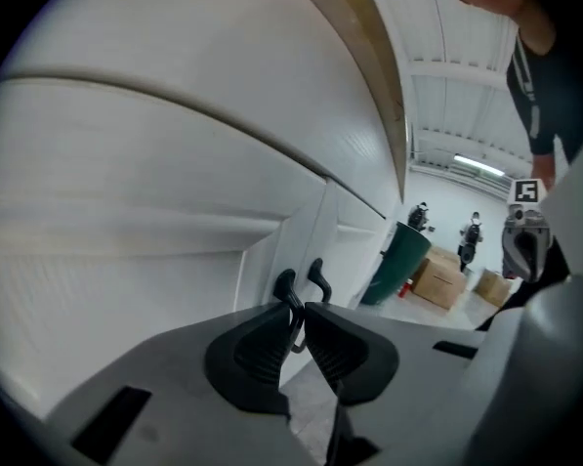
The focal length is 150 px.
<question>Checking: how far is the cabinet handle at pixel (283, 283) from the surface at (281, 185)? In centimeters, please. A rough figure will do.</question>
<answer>About 7 cm.</answer>
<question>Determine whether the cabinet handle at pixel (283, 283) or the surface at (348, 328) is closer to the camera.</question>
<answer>The surface at (348, 328).</answer>
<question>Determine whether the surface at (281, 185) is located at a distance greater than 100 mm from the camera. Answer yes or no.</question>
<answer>No.</answer>
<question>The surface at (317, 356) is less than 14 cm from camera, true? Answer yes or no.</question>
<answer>Yes.</answer>
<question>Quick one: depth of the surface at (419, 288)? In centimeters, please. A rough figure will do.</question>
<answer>About 192 cm.</answer>
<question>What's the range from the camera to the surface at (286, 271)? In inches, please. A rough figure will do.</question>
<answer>About 4 in.</answer>
